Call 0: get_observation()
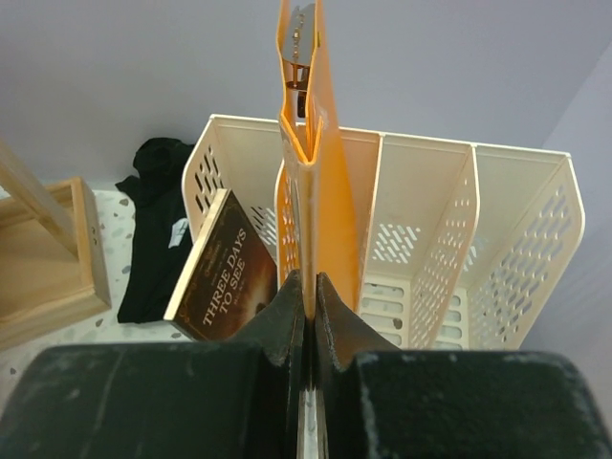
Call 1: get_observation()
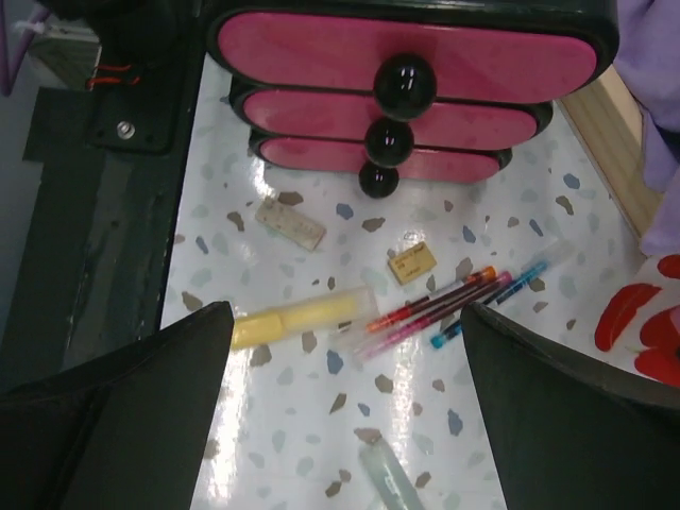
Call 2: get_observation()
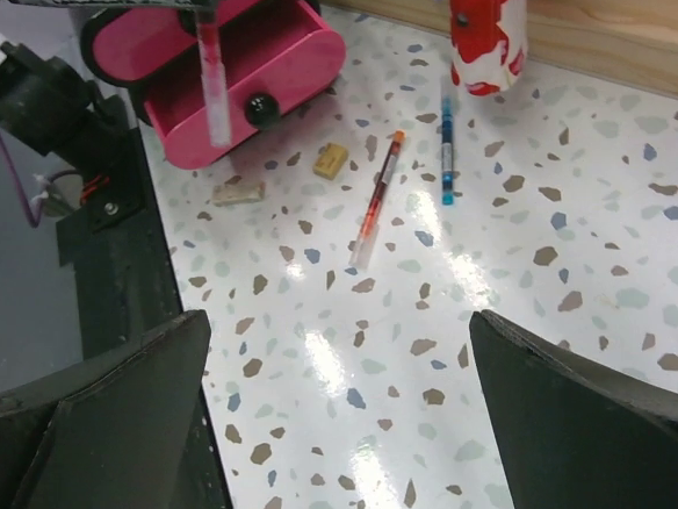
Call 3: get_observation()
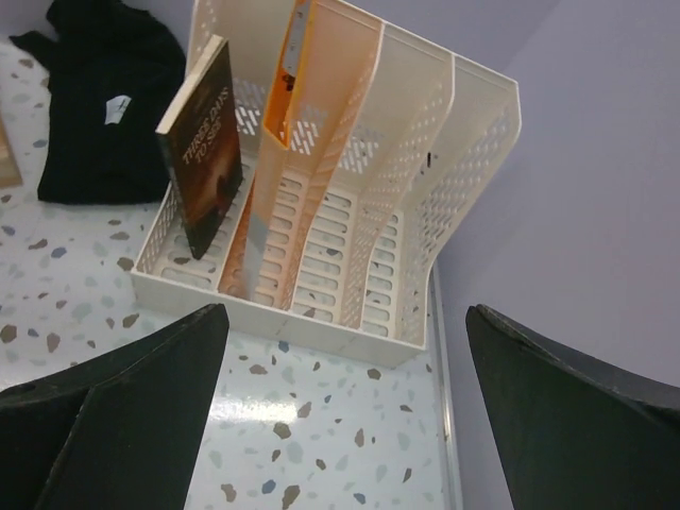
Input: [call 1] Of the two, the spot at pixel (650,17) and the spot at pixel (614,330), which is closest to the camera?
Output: spot at pixel (614,330)
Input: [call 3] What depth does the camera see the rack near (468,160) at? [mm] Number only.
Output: 523
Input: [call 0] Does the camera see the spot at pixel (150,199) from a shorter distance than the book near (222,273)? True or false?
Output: False.
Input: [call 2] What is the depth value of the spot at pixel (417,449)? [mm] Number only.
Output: 328
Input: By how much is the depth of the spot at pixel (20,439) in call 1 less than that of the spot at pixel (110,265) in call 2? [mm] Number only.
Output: 431
